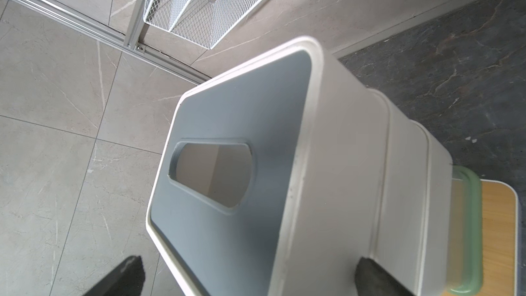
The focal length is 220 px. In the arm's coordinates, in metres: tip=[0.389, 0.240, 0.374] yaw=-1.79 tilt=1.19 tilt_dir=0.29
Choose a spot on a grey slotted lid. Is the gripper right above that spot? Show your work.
Grey slotted lid: at (231, 218)
Going straight down, the gripper lands at: (254, 267)
Gap right in the image ≈ -0.018 m
Gap up in the image ≈ 0.021 m
Image right, in the arm's axes = (cos(yaw), sin(yaw)) = (cos(-1.79), sin(-1.79)) = (-0.217, -0.976)
Image up, in the arm's axes = (-sin(yaw), cos(yaw)) = (0.976, -0.217)
Move = gap right · image right + gap up · image up = -0.018 · (-0.217, -0.976) + 0.021 · (0.976, -0.217) = (0.024, 0.013) m
New position = tip + move = (0.389, 0.240) + (0.024, 0.013) = (0.413, 0.253) m
Distance to move = √(0.024² + 0.013²) = 0.027 m
Lined up (within 0.02 m)? 0.027 ≥ 0.02, so no
